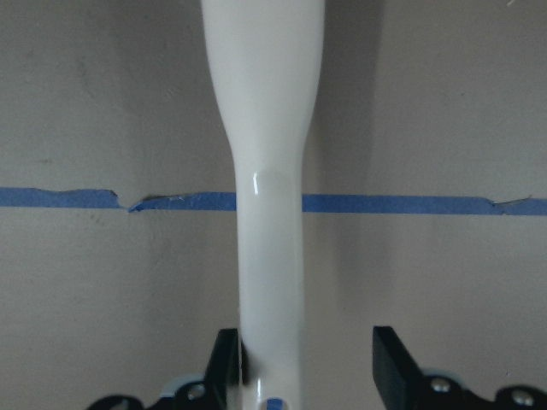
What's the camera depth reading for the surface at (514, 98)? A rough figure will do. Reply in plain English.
The surface at (514, 98) is at a depth of 19 cm.
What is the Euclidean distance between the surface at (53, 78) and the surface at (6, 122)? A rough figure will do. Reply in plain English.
The distance from the surface at (53, 78) to the surface at (6, 122) is 3 cm.
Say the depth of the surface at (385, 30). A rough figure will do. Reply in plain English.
From the lens, the surface at (385, 30) is about 17 cm away.
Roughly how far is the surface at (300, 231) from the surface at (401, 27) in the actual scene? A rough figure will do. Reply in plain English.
The vector from the surface at (300, 231) to the surface at (401, 27) has a length of 10 cm.
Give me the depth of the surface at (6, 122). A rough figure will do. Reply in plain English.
From the lens, the surface at (6, 122) is about 18 cm away.
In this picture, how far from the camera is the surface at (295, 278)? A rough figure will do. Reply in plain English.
The distance between the lens and the surface at (295, 278) is 14 cm.
